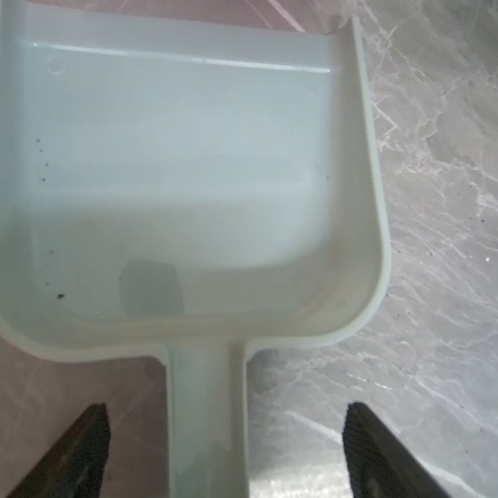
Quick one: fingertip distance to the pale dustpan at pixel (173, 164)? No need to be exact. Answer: 0.08 m
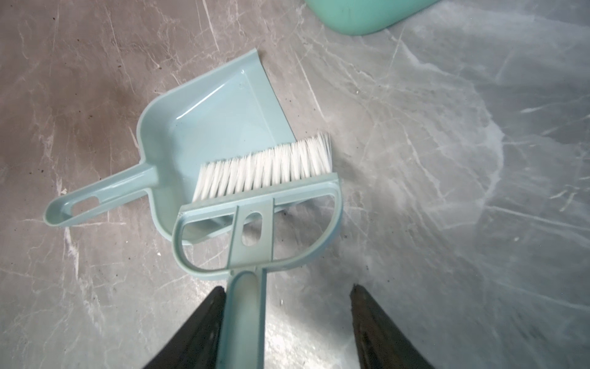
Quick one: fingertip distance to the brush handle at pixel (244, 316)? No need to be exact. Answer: 0.02 m
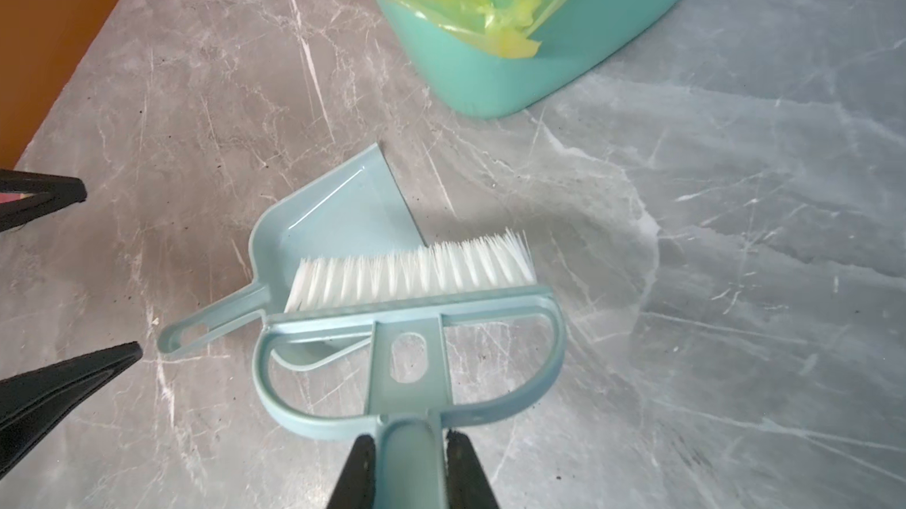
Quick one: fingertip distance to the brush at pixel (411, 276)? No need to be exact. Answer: 0.06 m
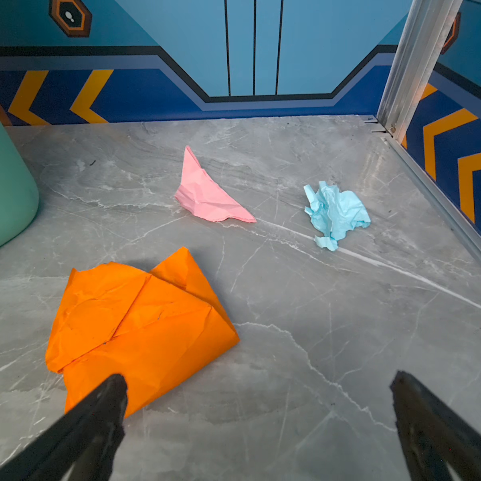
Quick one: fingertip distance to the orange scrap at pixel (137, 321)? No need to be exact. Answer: 0.10 m
